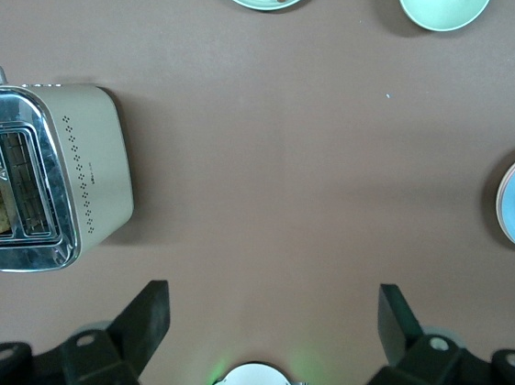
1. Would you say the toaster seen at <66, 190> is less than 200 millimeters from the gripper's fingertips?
No.
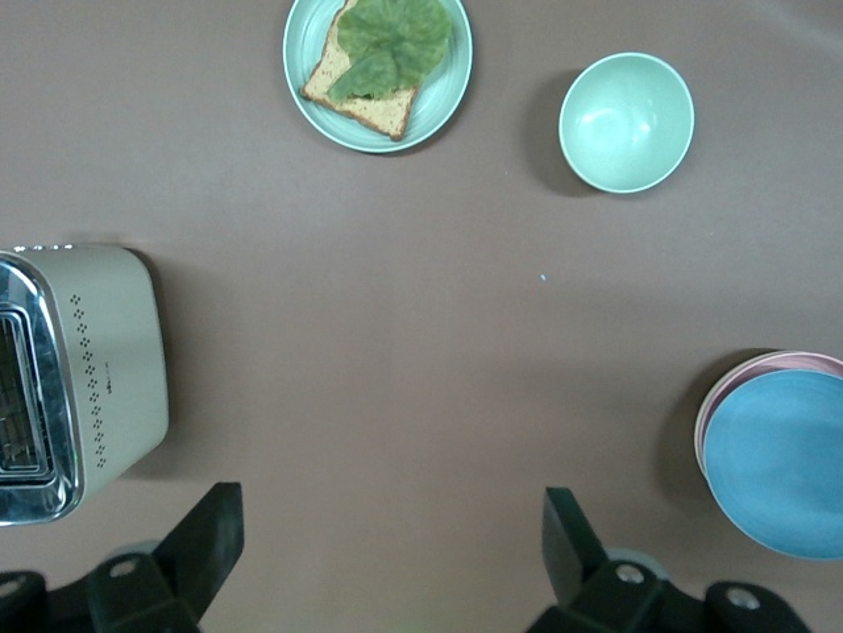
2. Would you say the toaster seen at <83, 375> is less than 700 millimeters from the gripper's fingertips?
Yes.
